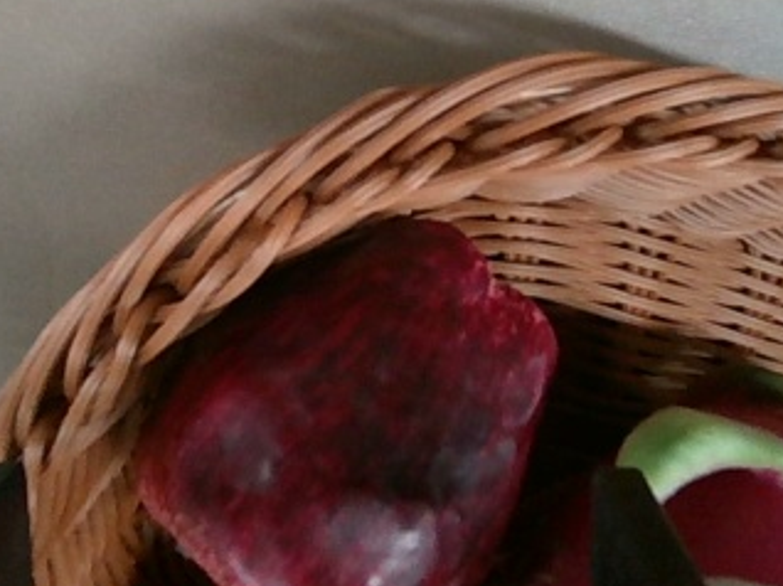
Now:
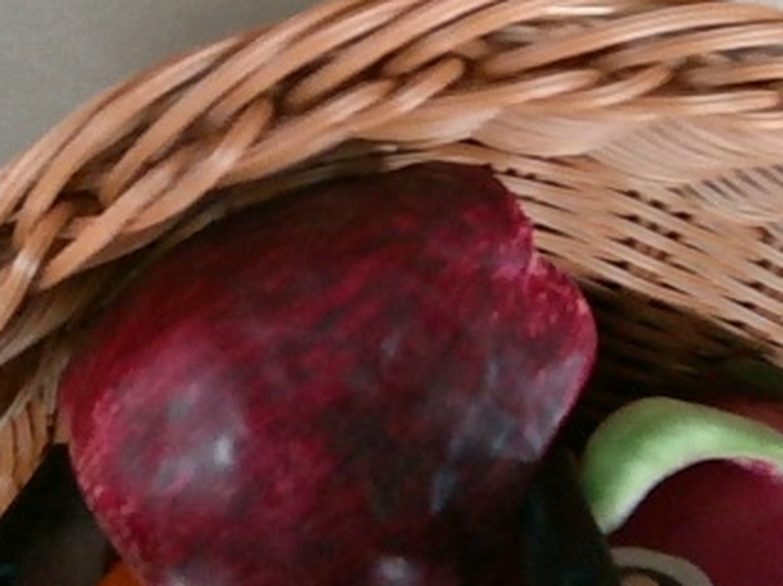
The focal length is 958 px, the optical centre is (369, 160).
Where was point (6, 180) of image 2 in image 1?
[104, 282]
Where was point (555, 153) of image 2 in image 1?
[548, 199]
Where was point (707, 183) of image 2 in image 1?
[682, 208]
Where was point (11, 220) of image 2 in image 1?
[109, 313]
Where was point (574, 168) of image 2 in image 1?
[567, 209]
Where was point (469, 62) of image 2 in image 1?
[459, 144]
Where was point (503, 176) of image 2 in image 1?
[505, 223]
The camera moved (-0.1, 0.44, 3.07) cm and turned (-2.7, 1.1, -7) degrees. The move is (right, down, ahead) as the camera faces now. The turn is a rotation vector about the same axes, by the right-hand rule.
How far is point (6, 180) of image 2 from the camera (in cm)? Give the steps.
Match in image 1: (104, 282)
Lens distortion: small
Without the rotation = (104, 282) rotated by (2.7, -1.1, 7) degrees = (75, 203)
Disparity in x = 75 − 6 = 69 px
Pixels from centre = 75 − 369 = -294 px
Depth = (focal length × move right − pixels from centre × move ahead) / disparity = (958 × (-0.1) − (-294) × 3.07) / 69 = (-95.8 − (-902.58)) / 69 = 806.78 / 69 = 11.7 cm
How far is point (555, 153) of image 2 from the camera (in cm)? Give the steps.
Match in image 1: (548, 199)
Lens distortion: small
Without the rotation = (548, 199) rotated by (2.7, -1.1, 7) degrees = (526, 174)
Disparity in x = 526 − 555 = -29 px
Pixels from centre = 526 − 369 = 157 px
Depth = (focal length × move right − pixels from centre × move ahead) / disparity = (958 × (-0.1) − 157 × 3.07) / (-29) = (-95.8 − 481.99) / (-29) = -577.79 / (-29) = 19.9 cm
